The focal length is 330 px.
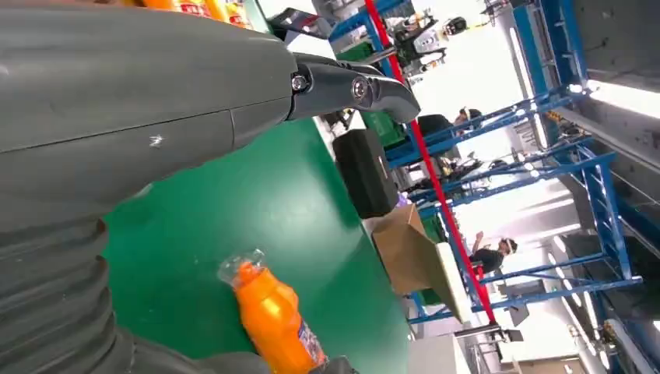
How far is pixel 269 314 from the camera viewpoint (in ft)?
1.31

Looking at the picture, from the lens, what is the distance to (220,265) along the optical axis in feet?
1.43

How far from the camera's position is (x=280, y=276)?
0.54 metres

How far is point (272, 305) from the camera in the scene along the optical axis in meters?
0.41

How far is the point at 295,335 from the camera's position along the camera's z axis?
41.4cm

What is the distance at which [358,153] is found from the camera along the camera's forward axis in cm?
91.1

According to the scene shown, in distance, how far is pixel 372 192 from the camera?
0.91 meters

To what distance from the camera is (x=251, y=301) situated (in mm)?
401

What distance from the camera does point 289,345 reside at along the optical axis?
1.330ft
